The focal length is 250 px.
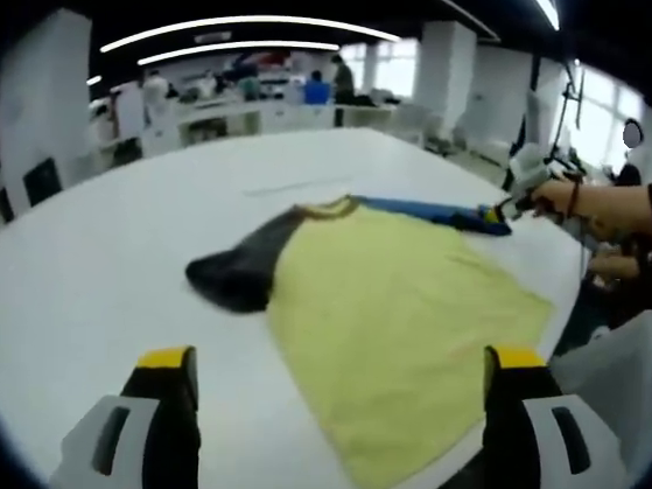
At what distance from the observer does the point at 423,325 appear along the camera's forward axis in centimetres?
26.0

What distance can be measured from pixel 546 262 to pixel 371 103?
281.3 centimetres

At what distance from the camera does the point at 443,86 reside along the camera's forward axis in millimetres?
3261

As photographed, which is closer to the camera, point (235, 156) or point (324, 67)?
point (235, 156)

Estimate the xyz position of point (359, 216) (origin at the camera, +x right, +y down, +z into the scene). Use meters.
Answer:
(0.061, -0.051, 0.443)

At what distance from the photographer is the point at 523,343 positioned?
0.22 metres

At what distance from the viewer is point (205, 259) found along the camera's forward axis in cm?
30.1

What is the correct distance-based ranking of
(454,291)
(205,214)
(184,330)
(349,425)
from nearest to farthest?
(349,425) < (184,330) < (454,291) < (205,214)

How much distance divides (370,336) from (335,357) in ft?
0.15

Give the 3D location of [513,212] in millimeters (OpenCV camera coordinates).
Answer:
(360, -61, 374)

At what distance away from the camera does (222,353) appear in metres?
0.22

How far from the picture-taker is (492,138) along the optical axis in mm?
3570

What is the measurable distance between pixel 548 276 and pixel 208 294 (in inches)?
22.52

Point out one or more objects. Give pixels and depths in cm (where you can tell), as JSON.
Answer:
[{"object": "yellow-and-blue shirt", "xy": [400, 311], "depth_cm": 27.8}, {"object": "white table", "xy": [96, 274]}]

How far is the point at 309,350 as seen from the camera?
235 mm

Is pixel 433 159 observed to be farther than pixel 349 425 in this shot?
Yes

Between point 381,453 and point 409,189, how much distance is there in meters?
0.55

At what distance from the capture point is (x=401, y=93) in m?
4.44
